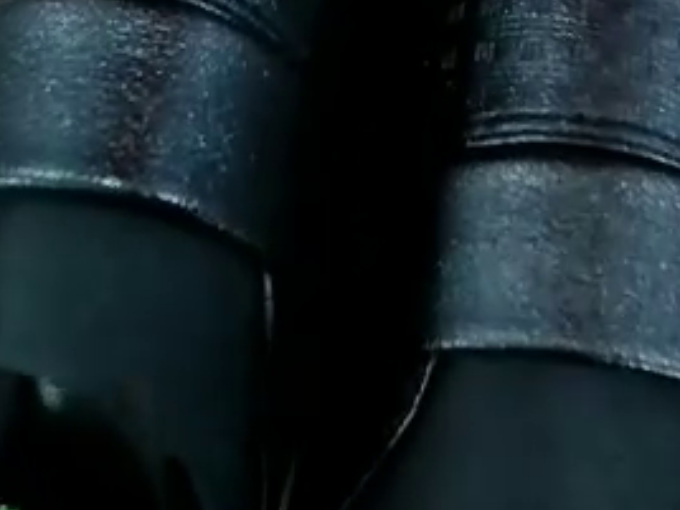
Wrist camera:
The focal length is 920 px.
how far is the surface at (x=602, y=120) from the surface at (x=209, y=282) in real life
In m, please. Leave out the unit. 0.044
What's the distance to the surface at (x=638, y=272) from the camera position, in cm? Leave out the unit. 9.0
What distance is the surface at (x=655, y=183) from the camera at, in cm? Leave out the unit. 9.2
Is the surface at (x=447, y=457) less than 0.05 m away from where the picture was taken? No.
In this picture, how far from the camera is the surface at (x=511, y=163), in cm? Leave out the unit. 9.4
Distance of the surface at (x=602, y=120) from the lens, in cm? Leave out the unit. 9.3
